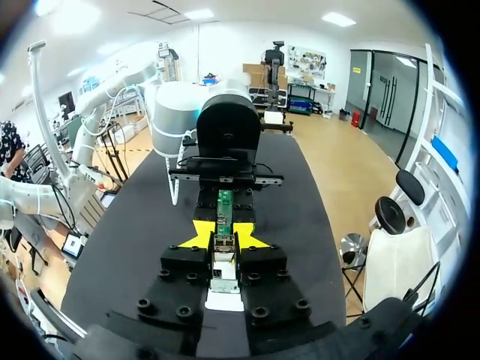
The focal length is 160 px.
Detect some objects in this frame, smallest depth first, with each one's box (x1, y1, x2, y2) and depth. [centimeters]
1. cardboard box: [243, 64, 285, 76]; 273.8 cm
2. red trash can: [351, 111, 361, 128]; 275.9 cm
3. cardboard box: [250, 74, 287, 90]; 285.8 cm
4. cardboard box: [133, 116, 148, 134]; 292.0 cm

